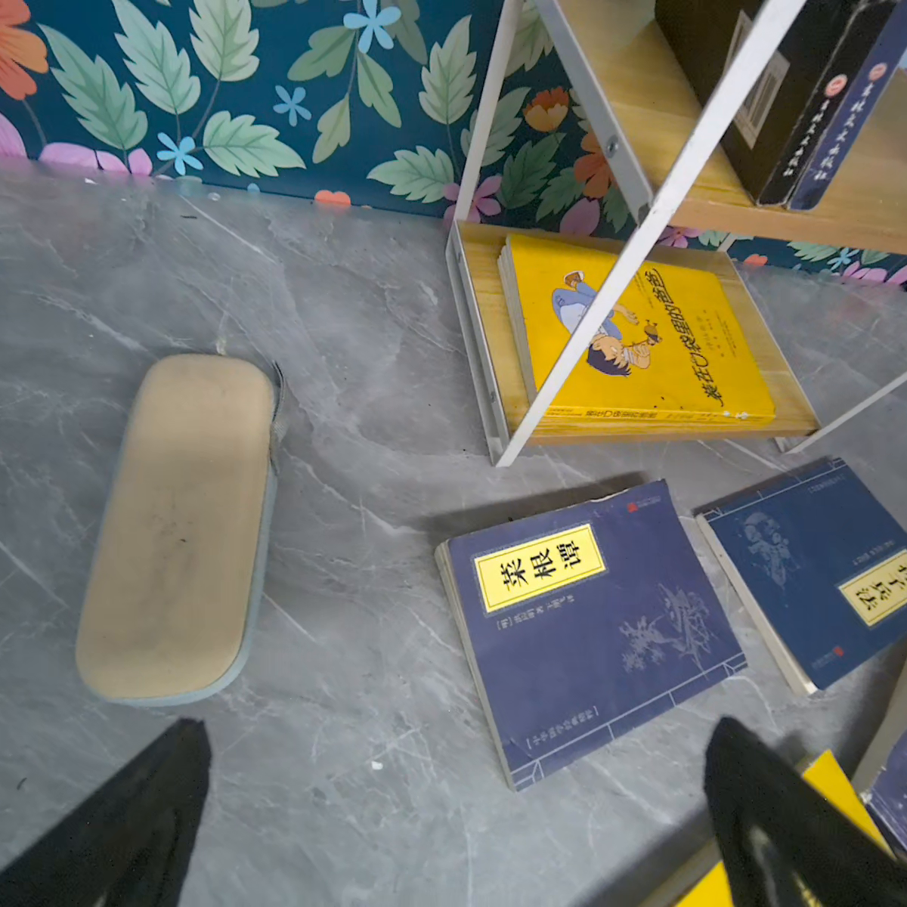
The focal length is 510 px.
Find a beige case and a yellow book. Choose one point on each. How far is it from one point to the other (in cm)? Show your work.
Beige case: at (174, 590), depth ≈ 23.5 cm
Yellow book: at (668, 366), depth ≈ 39.1 cm
Difference in the image plane ≈ 31.8 cm
Depth difference = 39.1 − 23.5 = 15.6 cm
Total distance = √(difference in the image plane² + depth difference²) = √(31.8² + 15.6²) = 35.4 cm
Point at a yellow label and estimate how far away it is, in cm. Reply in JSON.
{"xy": [552, 561], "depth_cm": 32.3}
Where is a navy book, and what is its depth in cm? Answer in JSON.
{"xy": [598, 637], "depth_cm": 31.5}
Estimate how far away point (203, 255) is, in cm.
38.6
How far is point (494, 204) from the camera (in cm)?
50.4
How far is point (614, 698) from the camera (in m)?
0.303
